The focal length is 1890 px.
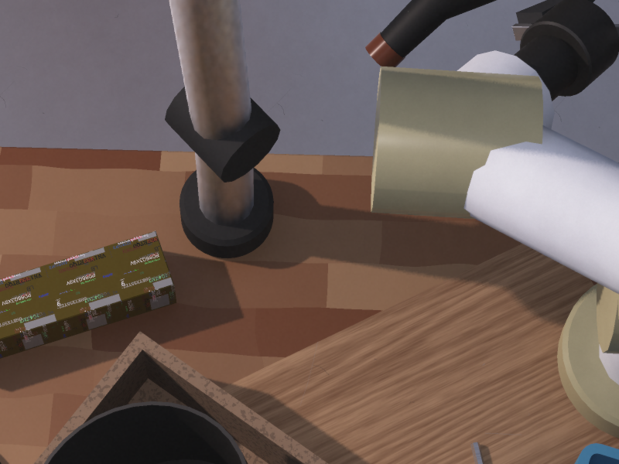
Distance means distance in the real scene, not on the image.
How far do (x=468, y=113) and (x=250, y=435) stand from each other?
12.66 inches

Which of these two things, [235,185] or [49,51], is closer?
[235,185]

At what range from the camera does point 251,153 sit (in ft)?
4.562

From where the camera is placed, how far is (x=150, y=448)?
144.7 cm

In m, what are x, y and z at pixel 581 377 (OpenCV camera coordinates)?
(0.213, 0.114, 1.480)

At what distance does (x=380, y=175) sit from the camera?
1.292m

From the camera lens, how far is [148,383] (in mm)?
1504

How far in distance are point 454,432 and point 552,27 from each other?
332 millimetres

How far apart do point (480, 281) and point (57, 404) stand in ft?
1.173

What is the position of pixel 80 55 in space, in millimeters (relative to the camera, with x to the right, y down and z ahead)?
(-278, -215, 2289)

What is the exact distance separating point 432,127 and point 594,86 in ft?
3.422

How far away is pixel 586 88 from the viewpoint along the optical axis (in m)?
2.286

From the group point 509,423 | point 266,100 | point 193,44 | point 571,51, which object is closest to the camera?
point 193,44

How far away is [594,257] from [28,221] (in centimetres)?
51.9

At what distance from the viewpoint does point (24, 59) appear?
228.5cm

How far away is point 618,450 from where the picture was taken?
142.0 cm

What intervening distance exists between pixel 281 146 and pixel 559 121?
13.26 inches

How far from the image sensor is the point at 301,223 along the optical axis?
1.564 metres

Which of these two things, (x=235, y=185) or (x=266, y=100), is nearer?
(x=235, y=185)

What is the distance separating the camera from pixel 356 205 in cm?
157.1

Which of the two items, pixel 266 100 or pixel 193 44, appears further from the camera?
pixel 266 100

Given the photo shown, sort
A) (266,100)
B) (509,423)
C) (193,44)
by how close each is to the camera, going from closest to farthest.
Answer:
(193,44) → (509,423) → (266,100)

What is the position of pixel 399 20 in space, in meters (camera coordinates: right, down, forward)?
(0.074, -0.173, 1.544)
